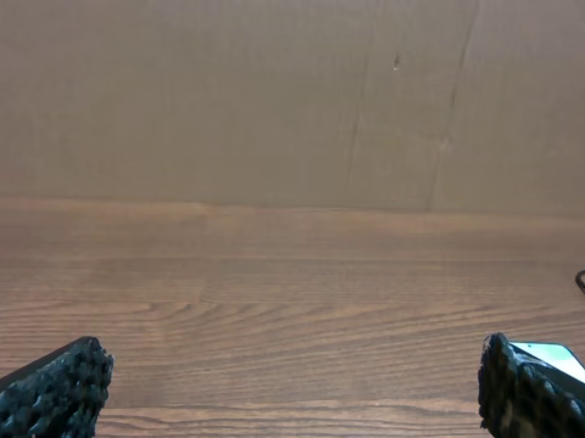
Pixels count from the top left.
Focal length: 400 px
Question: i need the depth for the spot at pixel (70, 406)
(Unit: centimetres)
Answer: 8.3 centimeters.

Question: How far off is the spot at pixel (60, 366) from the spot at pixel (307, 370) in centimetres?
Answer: 28.3 centimeters.

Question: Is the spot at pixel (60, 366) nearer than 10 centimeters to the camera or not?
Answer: Yes.

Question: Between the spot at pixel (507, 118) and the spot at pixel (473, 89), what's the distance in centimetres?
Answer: 7.9 centimeters.

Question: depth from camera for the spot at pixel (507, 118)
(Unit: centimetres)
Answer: 61.6 centimeters.

